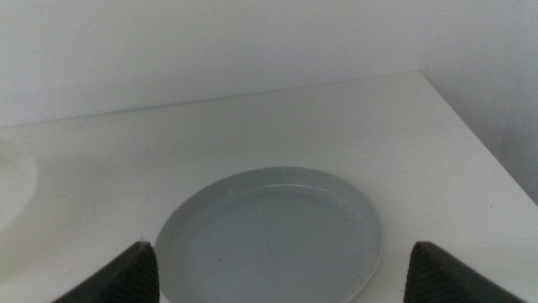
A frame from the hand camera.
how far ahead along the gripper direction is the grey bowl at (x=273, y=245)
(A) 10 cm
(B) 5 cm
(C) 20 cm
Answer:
(C) 20 cm
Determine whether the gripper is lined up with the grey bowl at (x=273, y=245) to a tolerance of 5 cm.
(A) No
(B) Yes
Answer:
(A) No
